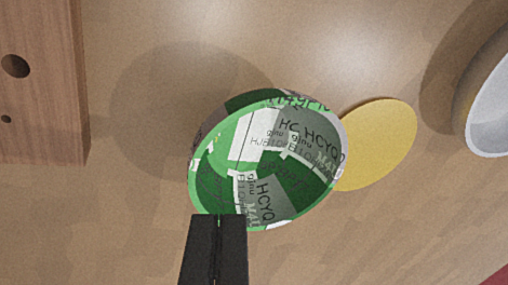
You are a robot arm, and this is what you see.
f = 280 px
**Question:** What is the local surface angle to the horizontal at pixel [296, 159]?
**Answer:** 55°

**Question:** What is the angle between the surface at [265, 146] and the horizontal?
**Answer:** 0°

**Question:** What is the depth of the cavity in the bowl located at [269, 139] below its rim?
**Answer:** 0.044 meters

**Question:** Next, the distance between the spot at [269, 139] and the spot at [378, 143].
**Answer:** 0.108 meters

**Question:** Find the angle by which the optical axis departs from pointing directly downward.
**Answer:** 37°

